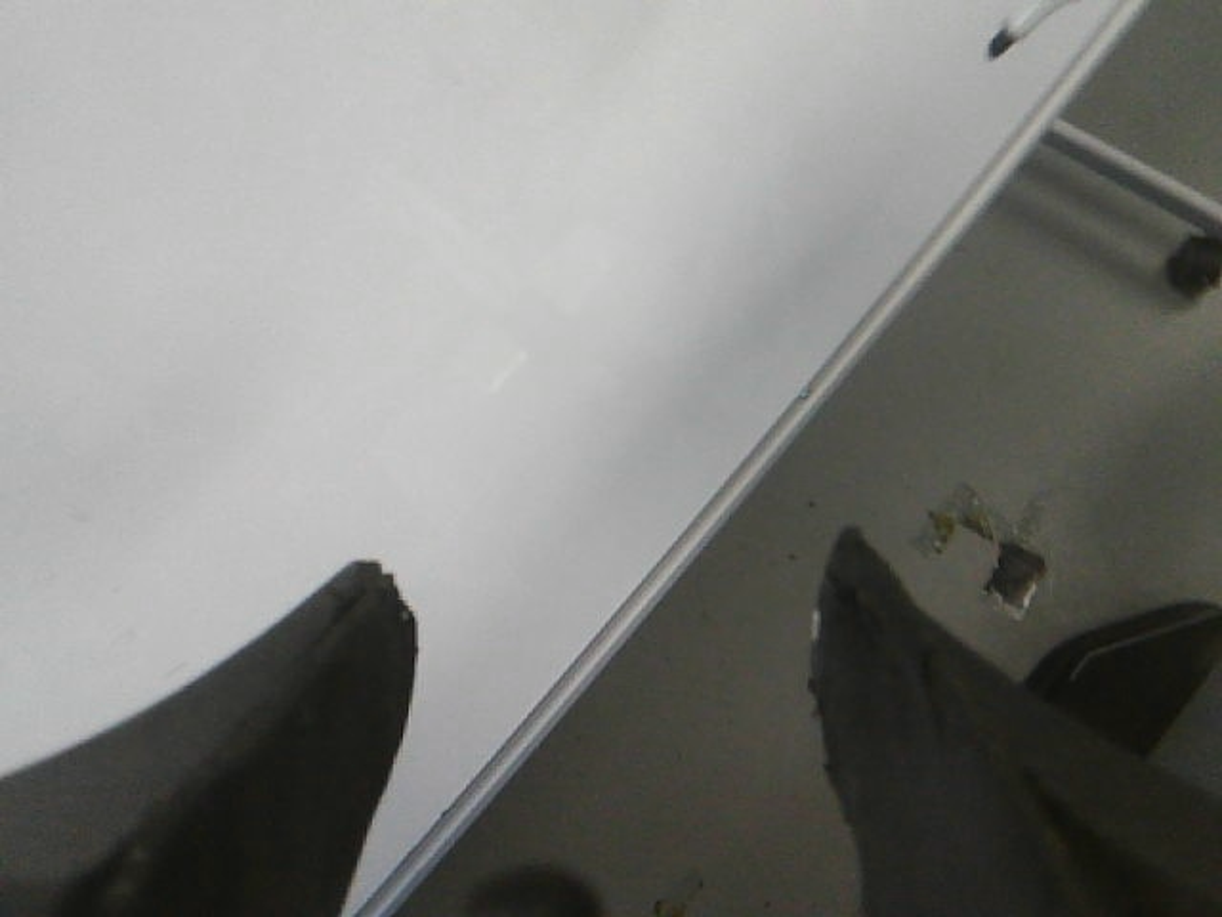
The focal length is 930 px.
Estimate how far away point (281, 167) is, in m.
0.30
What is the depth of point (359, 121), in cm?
30.7
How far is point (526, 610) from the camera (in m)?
0.42
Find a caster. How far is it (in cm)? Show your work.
Position in the image: (1194, 258)
Edge pixels: (1193, 235), (1193, 298)
Size in the image = 298 - 235 = 63 px
True size: about 8.1 cm
Depth = focal length * true size / size in the image = 930 * 8.1 / 63 = 119.6 cm
